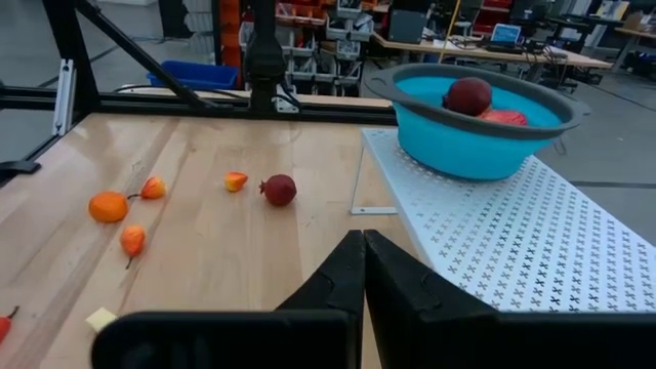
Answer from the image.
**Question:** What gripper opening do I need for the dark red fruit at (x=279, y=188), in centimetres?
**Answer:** It measures about 5 centimetres.

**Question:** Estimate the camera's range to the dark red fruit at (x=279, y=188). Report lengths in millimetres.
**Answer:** Depth: 489 millimetres.

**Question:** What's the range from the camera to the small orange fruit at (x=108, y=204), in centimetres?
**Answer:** Close to 43 centimetres.

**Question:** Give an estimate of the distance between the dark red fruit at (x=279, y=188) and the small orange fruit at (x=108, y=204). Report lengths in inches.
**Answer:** They're about 9 inches apart.

